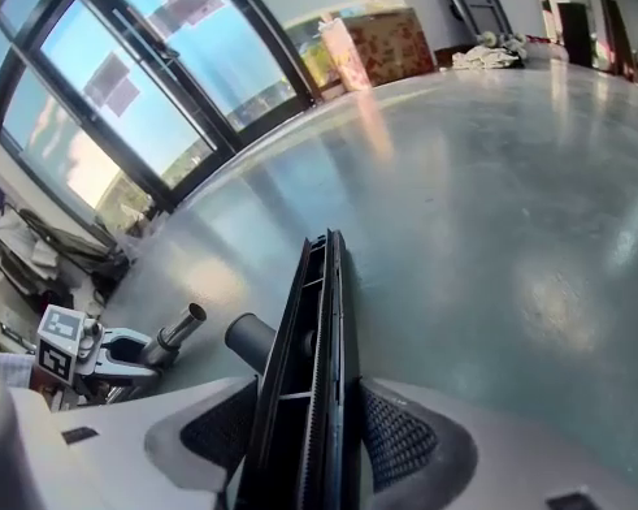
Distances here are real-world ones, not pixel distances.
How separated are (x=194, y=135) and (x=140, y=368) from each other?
1.828 meters

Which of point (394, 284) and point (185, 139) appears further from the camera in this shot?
point (185, 139)

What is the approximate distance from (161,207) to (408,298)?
7.089 ft

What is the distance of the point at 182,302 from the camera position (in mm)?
353

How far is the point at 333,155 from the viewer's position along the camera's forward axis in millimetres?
474

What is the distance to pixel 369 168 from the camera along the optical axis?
350mm

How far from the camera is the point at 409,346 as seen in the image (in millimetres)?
136

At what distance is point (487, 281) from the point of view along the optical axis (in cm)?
14.0

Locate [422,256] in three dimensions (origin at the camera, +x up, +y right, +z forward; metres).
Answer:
(0.000, 0.102, 0.185)

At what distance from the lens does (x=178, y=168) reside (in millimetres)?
1492

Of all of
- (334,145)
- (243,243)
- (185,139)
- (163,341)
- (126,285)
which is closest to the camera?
(163,341)

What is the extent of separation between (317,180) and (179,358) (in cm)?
41.7

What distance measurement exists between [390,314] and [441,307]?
4.3 centimetres

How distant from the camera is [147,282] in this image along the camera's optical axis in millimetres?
626

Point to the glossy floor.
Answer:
(519,206)

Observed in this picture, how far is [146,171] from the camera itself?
138.2 centimetres

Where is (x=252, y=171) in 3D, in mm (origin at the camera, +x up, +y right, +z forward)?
(360, -275, 795)

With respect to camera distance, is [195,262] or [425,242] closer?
[425,242]

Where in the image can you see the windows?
(116, 90)
